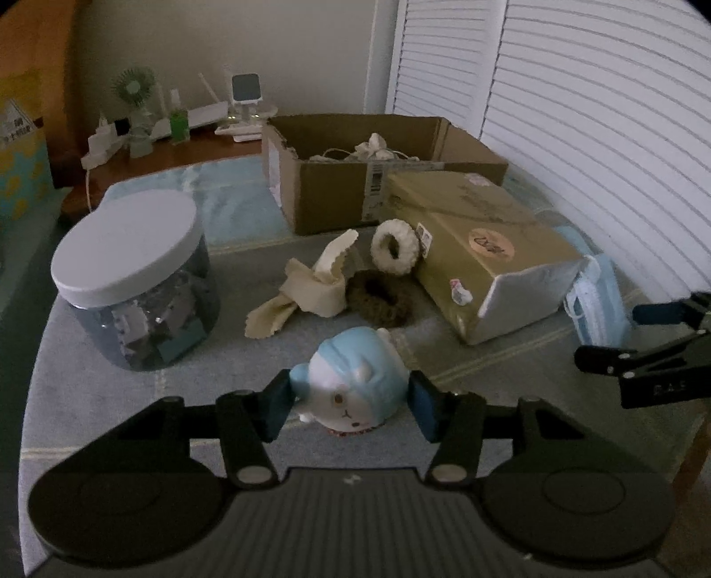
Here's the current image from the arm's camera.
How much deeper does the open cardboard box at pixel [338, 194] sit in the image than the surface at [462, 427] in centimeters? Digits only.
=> 17.5
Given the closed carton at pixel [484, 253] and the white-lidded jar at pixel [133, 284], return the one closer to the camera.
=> white-lidded jar
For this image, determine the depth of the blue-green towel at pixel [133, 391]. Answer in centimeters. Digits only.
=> 15.7
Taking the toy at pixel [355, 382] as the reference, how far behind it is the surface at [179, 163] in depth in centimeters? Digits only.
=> 40.0
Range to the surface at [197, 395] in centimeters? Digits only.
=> 16.2
